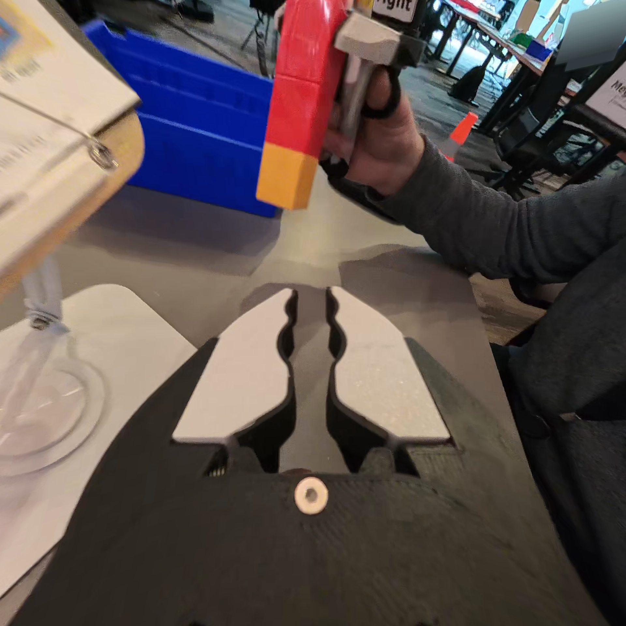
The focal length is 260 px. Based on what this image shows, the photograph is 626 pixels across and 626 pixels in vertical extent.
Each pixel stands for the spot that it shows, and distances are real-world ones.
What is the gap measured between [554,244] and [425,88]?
16.212 ft

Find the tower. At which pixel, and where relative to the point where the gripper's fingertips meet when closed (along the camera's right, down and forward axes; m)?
[298,101], offset (-0.009, -0.124, 0.025)

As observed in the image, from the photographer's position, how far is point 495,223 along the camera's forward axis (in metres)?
0.371

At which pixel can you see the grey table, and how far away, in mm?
[305,244], 394 mm

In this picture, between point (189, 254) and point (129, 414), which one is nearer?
point (129, 414)

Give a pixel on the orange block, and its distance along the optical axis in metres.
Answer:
[286, 176], 0.186 metres

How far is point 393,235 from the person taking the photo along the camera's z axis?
467mm

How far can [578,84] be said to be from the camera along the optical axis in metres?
2.577

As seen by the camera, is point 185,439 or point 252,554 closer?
point 252,554

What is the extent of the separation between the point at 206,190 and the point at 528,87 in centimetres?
445.4

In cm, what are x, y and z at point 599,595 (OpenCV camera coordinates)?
(30.0, 29.6, 27.5)

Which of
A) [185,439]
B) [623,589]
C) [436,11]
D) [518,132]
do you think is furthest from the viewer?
[436,11]

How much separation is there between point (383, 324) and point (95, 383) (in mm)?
252

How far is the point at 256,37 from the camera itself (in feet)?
9.594

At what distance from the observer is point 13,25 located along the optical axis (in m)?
0.120

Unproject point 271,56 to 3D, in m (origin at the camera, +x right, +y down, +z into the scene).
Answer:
(-0.422, -2.606, 2.665)

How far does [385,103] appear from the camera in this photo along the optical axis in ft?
0.676

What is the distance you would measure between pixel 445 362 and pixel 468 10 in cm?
658.8

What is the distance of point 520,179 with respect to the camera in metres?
2.341

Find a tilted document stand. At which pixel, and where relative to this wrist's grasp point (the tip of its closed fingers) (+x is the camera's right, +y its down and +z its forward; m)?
(51, 118), offset (-0.120, -0.078, -0.023)

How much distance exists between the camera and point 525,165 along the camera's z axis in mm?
2127

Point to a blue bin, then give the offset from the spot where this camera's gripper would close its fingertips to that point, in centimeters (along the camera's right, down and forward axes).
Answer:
[203, 118], offset (-18.7, -32.1, 30.6)
